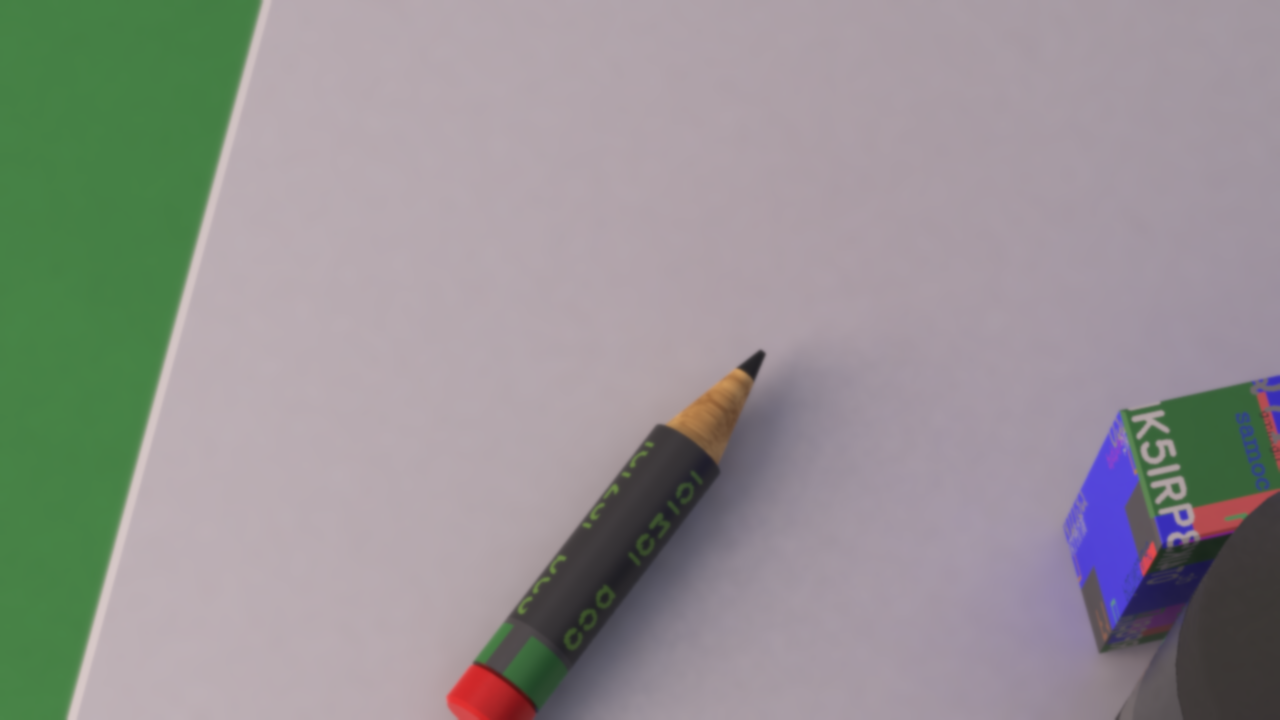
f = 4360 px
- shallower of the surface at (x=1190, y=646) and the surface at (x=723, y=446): the surface at (x=1190, y=646)
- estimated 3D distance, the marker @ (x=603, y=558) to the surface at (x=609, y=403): 3.9 cm
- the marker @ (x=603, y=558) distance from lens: 83.0 cm
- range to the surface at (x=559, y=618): 82.6 cm
